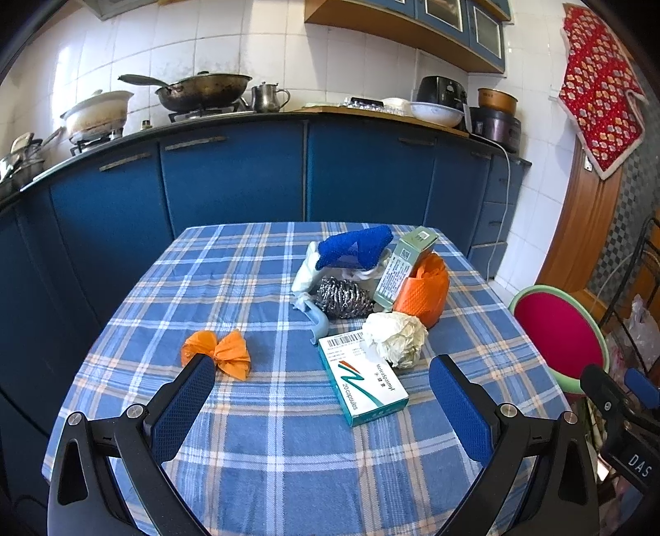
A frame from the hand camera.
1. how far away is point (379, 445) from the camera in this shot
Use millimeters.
164mm
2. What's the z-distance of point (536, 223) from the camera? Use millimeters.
1011mm
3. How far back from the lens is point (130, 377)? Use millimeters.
195mm
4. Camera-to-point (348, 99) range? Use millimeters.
747mm
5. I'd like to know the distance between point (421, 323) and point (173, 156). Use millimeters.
629mm
